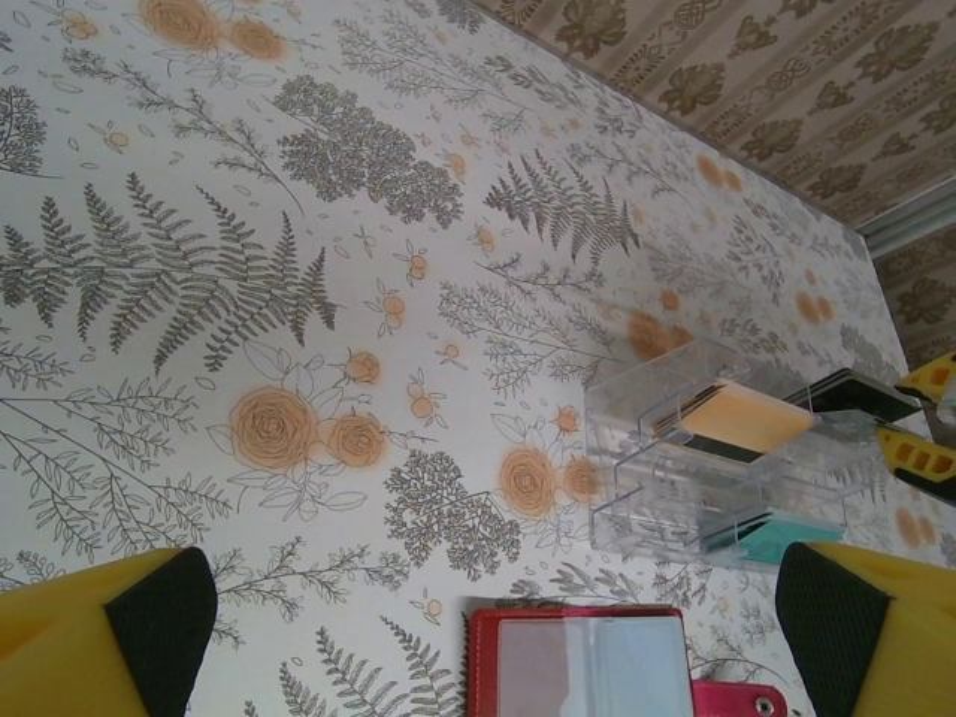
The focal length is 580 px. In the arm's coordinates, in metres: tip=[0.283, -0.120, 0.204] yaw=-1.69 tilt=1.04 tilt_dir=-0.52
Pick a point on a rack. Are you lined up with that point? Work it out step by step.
Rack: pixel (643, 505)
Going straight down, the gripper lands at: (237, 621)
Offset right in the image ≈ 0.234 m
Offset up in the image ≈ 0.072 m
Image right, in the arm's axes = (cos(yaw), sin(yaw)) = (cos(-1.69), sin(-1.69)) = (-0.119, -0.993)
Image up, in the arm's axes = (-sin(yaw), cos(yaw)) = (0.993, -0.119)
Move = offset right * image right + offset up * image up = 0.234 * (-0.119, -0.993) + 0.072 * (0.993, -0.119) = (0.044, -0.241) m
Target = tip + move = (0.283, -0.120) + (0.044, -0.241) = (0.327, -0.361) m
Distance to move = sqrt(0.044^2 + (-0.241)^2) = 0.245 m
Lined up (within 0.02 m)? 0.245 >= 0.02, so no
